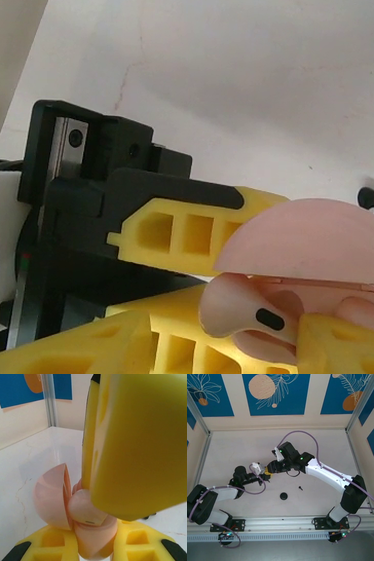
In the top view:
In this image, is the lid @ (324,242) less than 7.8 centimetres from the tips of the fingers? (yes/no)
yes
How far is the fingertip position from the pale pink earbud @ (252,315)? No need to be exact. Say it as you would aloud.
one centimetre
